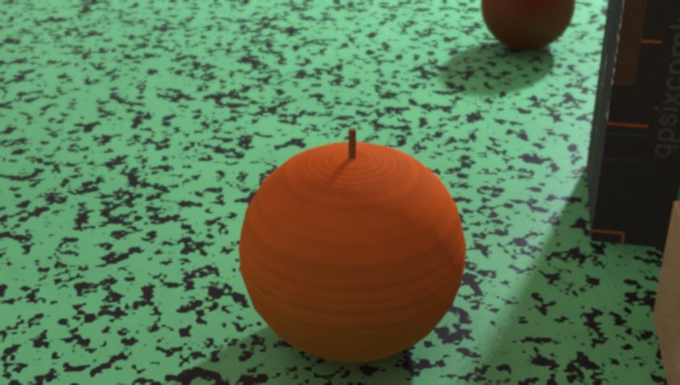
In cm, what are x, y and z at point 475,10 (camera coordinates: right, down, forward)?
(9.3, -12.5, 66.9)

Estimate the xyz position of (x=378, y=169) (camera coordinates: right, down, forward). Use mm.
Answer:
(13, -7, 314)

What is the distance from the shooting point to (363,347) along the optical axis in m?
0.31

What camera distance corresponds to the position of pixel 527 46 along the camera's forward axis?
1.919 feet

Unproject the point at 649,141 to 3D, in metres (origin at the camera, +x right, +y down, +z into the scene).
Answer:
(0.121, -0.020, 0.381)

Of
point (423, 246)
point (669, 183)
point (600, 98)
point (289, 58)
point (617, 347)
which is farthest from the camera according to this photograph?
point (289, 58)

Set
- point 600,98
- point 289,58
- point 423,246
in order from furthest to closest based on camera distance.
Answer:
point 289,58, point 600,98, point 423,246

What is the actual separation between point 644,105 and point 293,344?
6.49 inches

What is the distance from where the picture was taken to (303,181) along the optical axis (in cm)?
31.2

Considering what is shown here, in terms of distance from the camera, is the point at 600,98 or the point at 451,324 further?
the point at 600,98

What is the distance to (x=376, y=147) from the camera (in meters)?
0.33

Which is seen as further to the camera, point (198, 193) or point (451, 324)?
point (198, 193)

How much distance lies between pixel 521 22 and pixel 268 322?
0.31 meters

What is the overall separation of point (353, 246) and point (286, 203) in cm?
2.7

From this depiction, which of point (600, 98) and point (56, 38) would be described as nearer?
point (600, 98)

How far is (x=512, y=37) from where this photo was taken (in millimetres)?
580

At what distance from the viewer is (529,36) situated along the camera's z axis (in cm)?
57.5

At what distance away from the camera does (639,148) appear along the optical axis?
38.3 centimetres

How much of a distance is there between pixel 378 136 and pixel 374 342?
0.660 ft

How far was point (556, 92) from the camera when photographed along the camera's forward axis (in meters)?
0.54

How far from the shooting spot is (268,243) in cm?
30.9

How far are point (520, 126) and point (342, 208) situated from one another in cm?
22.8

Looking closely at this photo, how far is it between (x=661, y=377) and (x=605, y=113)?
0.11 m
